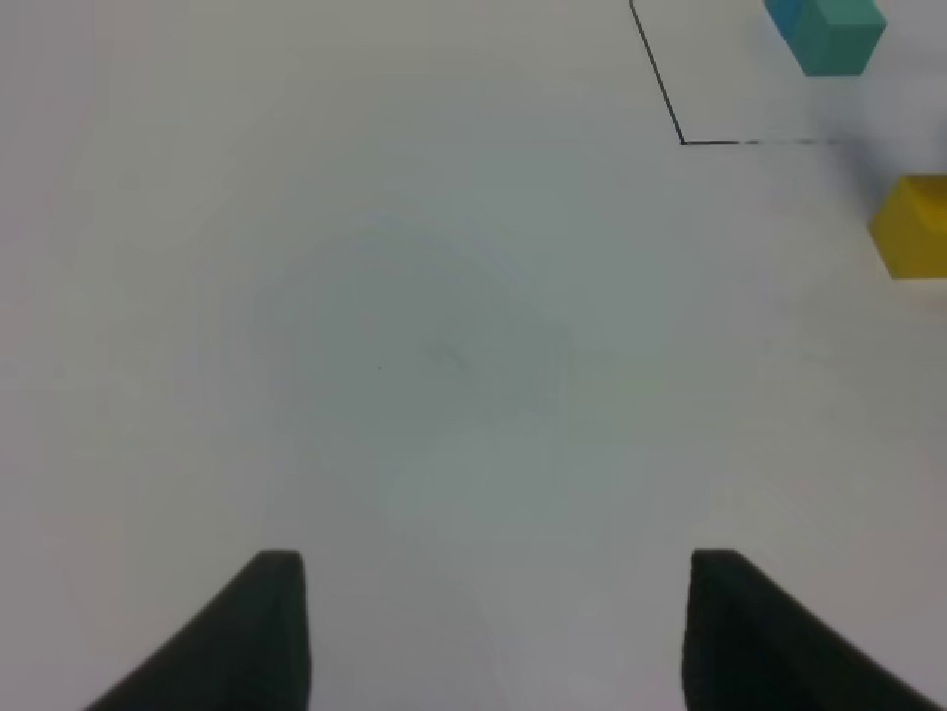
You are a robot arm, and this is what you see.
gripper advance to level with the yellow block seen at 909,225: 14.1 inches.
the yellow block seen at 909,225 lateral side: Right.
